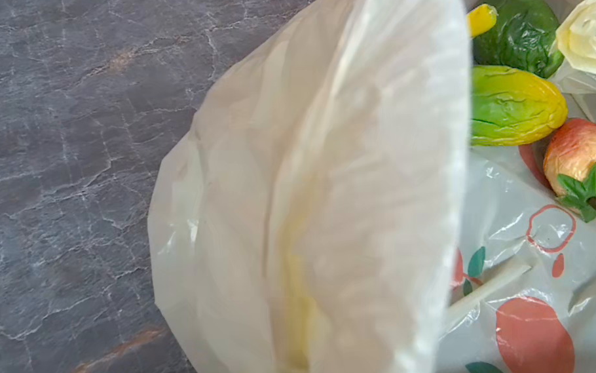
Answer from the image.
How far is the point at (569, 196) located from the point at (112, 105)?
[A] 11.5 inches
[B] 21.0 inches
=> A
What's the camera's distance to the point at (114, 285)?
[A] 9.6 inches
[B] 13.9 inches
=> A
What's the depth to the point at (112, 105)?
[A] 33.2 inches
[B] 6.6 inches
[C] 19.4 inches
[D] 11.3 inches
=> D
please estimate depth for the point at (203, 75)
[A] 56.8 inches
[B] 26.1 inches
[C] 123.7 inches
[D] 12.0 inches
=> D
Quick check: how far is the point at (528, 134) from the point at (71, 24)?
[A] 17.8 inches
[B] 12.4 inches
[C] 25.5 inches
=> B
